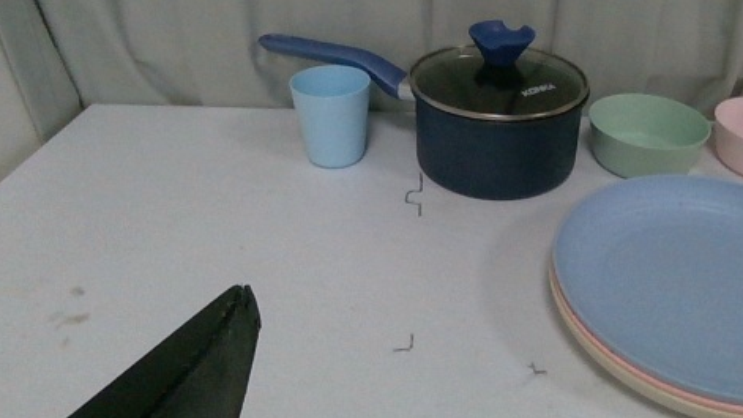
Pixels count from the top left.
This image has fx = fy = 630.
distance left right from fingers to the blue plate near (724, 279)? Right 205 mm
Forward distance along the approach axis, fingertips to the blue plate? 289 mm
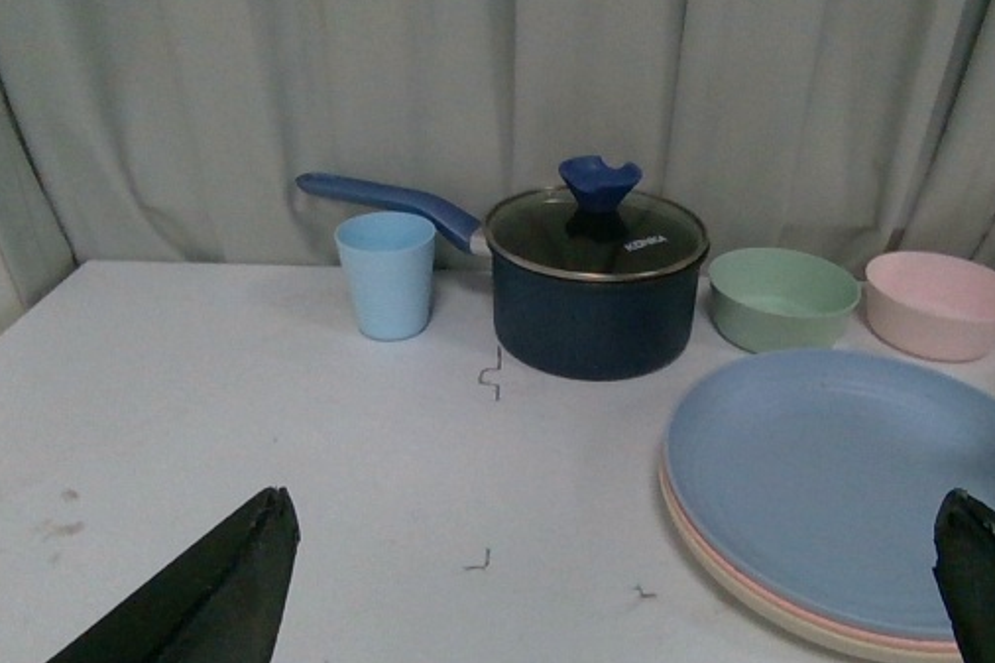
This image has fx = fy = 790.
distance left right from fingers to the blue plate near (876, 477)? Right 204 mm
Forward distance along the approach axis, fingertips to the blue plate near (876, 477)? 291 mm
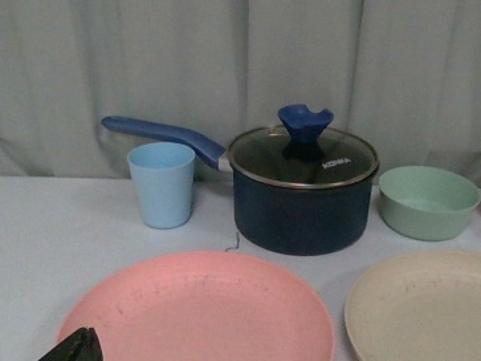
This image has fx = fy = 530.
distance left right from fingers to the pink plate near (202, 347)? Left 55 mm
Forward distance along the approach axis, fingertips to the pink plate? 259 mm
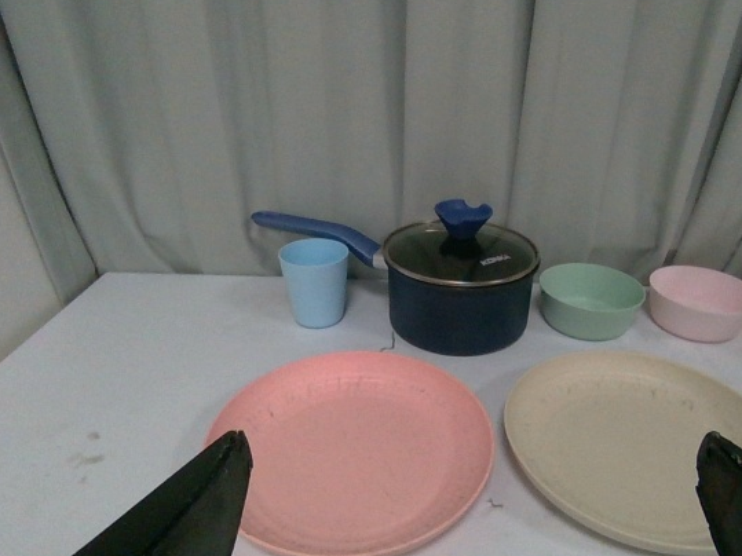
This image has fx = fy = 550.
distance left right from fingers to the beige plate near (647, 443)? Right 191 mm
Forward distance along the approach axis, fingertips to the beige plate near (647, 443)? 272 mm
